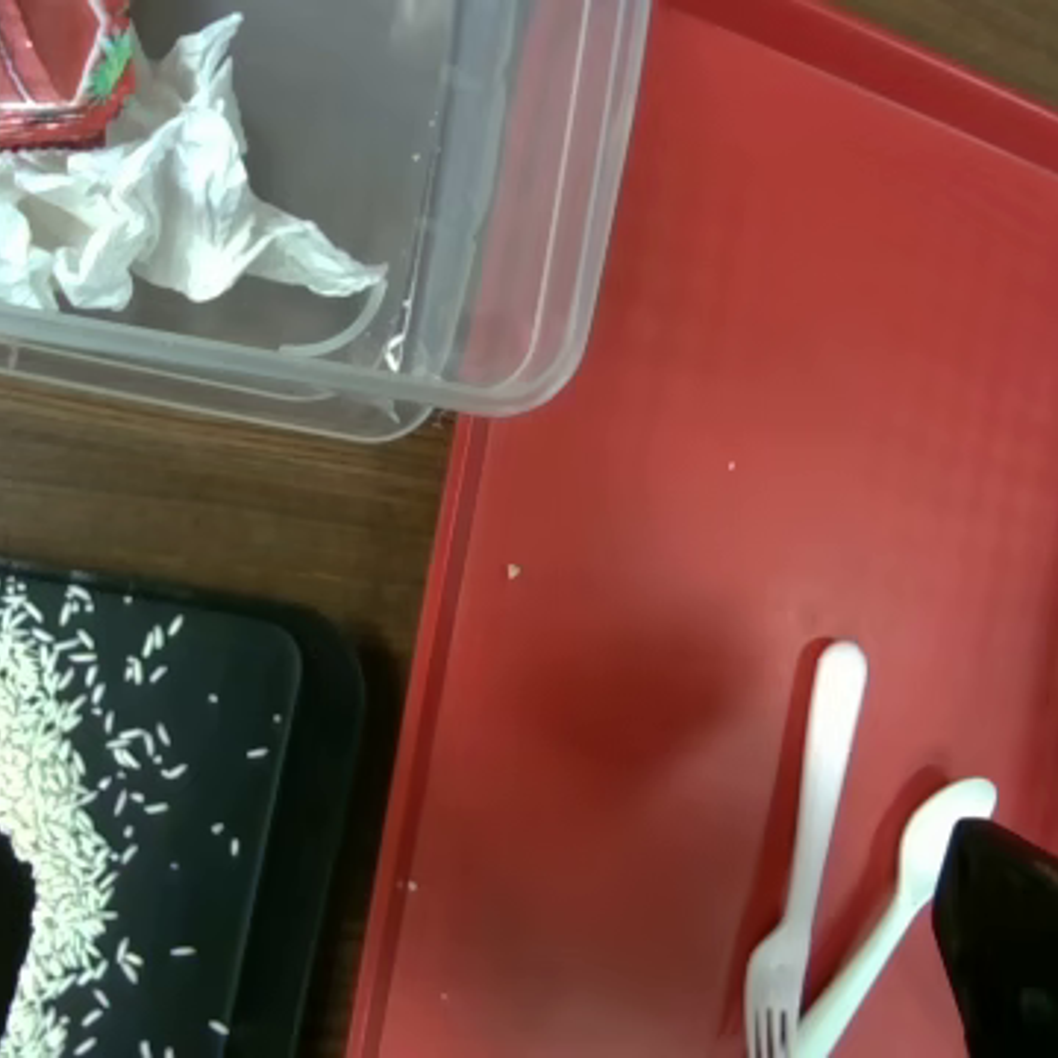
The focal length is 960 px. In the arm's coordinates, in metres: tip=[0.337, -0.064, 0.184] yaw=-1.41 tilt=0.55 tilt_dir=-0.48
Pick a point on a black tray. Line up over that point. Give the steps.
Black tray: pixel (263, 656)
Going straight down, the gripper lands at: (255, 631)
Error right in the image: about 0.002 m
Error up in the image: about -0.007 m
Image right, in the arm's axes = (cos(yaw), sin(yaw)) = (cos(-1.41), sin(-1.41)) = (0.160, -0.987)
Image up, in the arm's axes = (-sin(yaw), cos(yaw)) = (0.987, 0.160)
Move = error right * image right + error up * image up = 0.002 * (0.160, -0.987) + (-0.007) * (0.987, 0.160) = (-0.007, -0.003) m
Target = tip + move = (0.337, -0.064) + (-0.007, -0.003) = (0.330, -0.067) m
Length of the move = sqrt((-0.007)^2 + (-0.003)^2) = 0.008 m
Lined up before moving (within 0.02 m)? 0.008 < 0.02, so yes
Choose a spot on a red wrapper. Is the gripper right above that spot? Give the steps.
Red wrapper: pixel (66, 45)
Going straight down, the gripper lands at: (255, 631)
Error right in the image: about -0.047 m
Error up in the image: about 0.136 m
Image right, in the arm's axes = (cos(yaw), sin(yaw)) = (cos(-1.41), sin(-1.41)) = (0.160, -0.987)
Image up, in the arm's axes = (-sin(yaw), cos(yaw)) = (0.987, 0.160)
Move = error right * image right + error up * image up = -0.047 * (0.160, -0.987) + 0.136 * (0.987, 0.160) = (0.127, 0.068) m
Target = tip + move = (0.337, -0.064) + (0.127, 0.068) = (0.464, 0.004) m
Length of the move = sqrt(0.127^2 + 0.068^2) = 0.144 m
Lined up (within 0.02 m)? 0.144 >= 0.02, so no
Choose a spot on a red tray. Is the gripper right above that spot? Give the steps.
Red tray: pixel (844, 451)
Going straight down, the gripper lands at: (255, 631)
Error right in the image: about 0.210 m
Error up in the image: about 0.058 m
Image right, in the arm's axes = (cos(yaw), sin(yaw)) = (cos(-1.41), sin(-1.41)) = (0.160, -0.987)
Image up, in the arm's axes = (-sin(yaw), cos(yaw)) = (0.987, 0.160)
Move = error right * image right + error up * image up = 0.210 * (0.160, -0.987) + 0.058 * (0.987, 0.160) = (0.091, -0.198) m
Target = tip + move = (0.337, -0.064) + (0.091, -0.198) = (0.428, -0.262) m
Length of the move = sqrt(0.091^2 + (-0.198)^2) = 0.218 m
Lined up (within 0.02 m)? 0.218 >= 0.02, so no
